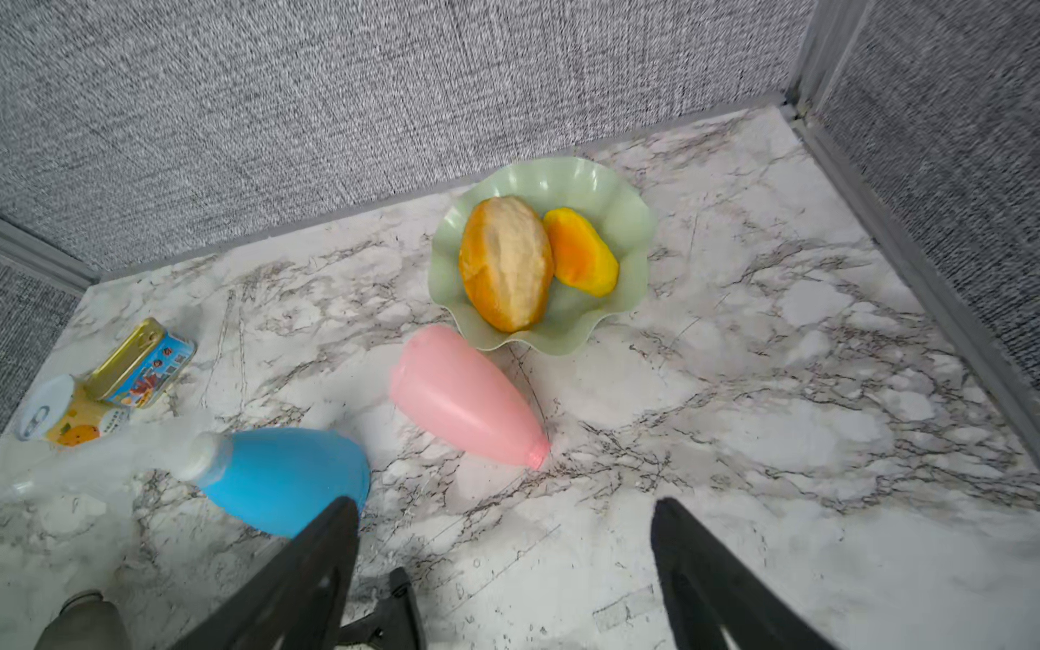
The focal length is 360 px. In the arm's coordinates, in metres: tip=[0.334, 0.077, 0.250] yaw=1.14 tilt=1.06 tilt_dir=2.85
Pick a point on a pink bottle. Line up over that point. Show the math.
Pink bottle: pixel (461, 394)
Going straight down, the gripper lands at: (581, 556)
Error right in the image ≈ -0.079 m
Error up in the image ≈ 0.103 m
Image right, in the arm's axes = (cos(yaw), sin(yaw)) = (cos(1.14), sin(1.14)) = (0.418, 0.909)
Image up, in the arm's axes = (-sin(yaw), cos(yaw)) = (-0.909, 0.418)
Move = error right · image right + error up · image up = -0.079 · (0.418, 0.909) + 0.103 · (-0.909, 0.418) = (-0.127, -0.029) m
New position = tip + move = (0.334, 0.077) + (-0.127, -0.029) = (0.207, 0.048) m
Length of the move = √((-0.127)² + (-0.029)²) = 0.130 m
Already lined up (within 0.02 m)? 0.130 ≥ 0.02, so no
